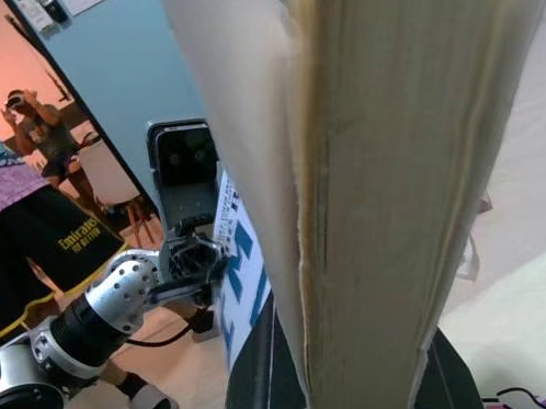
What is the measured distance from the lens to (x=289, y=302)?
2.46 inches

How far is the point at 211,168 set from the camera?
31.1cm

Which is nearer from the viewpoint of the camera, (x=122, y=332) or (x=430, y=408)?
(x=430, y=408)

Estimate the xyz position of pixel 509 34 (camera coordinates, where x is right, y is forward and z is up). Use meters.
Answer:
(0.030, 0.054, 0.021)

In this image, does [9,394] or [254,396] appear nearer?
[254,396]

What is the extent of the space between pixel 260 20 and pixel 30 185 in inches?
44.69

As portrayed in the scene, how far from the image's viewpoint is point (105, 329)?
383 millimetres

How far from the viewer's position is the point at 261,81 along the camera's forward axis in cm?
7.2

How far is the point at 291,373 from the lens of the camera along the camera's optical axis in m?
0.067

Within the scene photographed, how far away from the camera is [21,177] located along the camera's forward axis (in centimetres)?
106.3

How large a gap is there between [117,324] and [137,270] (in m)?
0.050

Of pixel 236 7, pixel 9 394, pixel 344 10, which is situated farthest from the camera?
pixel 9 394

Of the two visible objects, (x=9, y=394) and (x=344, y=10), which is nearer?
(x=344, y=10)

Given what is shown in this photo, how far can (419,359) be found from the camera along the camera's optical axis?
0.061 metres

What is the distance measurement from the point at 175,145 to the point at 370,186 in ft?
0.830

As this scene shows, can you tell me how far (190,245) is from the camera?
0.273 meters

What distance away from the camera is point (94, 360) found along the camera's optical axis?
39.2cm

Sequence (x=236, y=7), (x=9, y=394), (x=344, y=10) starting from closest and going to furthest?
(x=344, y=10) → (x=236, y=7) → (x=9, y=394)

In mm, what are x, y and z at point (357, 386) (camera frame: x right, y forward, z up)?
(12, 61, -26)

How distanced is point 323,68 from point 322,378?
4.2cm

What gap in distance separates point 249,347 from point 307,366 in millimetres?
15

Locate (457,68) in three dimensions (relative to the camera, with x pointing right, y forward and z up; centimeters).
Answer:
(2.4, 5.6, 1.8)

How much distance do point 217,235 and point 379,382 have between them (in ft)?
0.652
